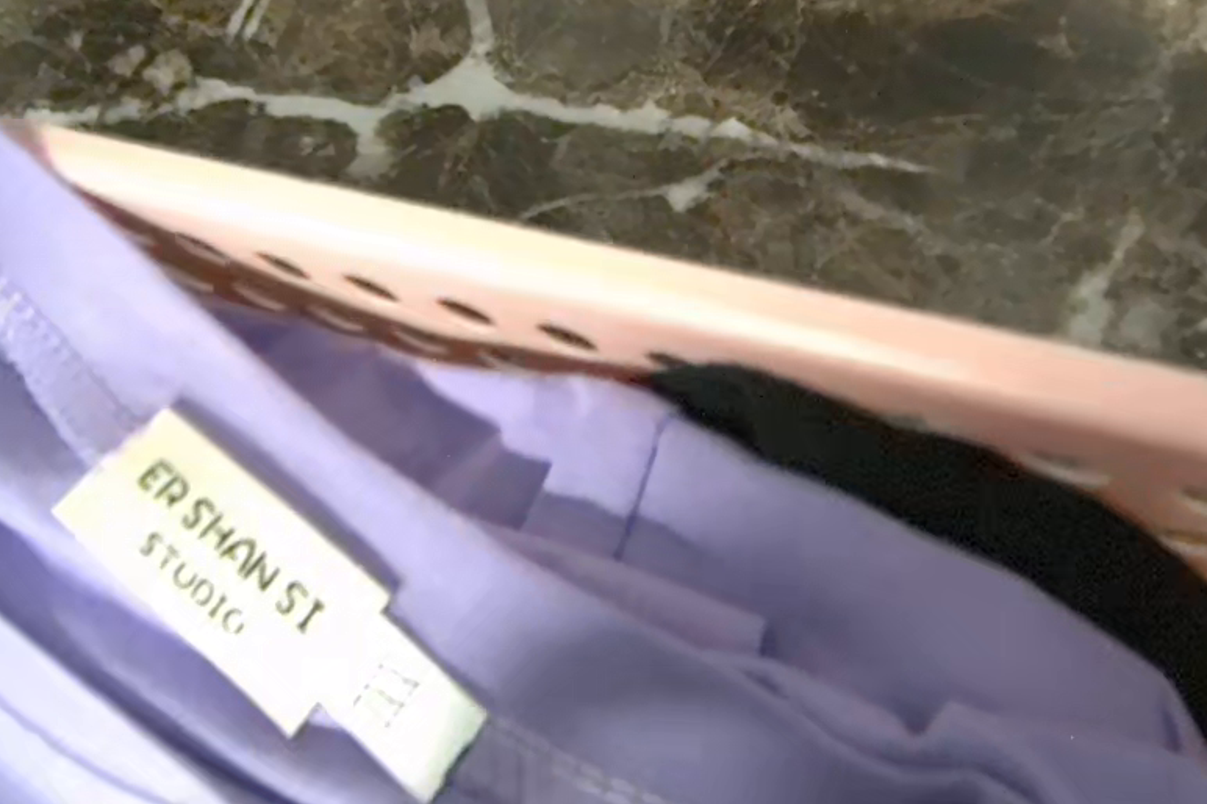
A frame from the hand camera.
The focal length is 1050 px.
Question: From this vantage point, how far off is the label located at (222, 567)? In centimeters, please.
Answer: Somewhere near 12.0 cm.

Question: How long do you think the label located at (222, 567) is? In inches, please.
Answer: Best guess, 2.1 in.

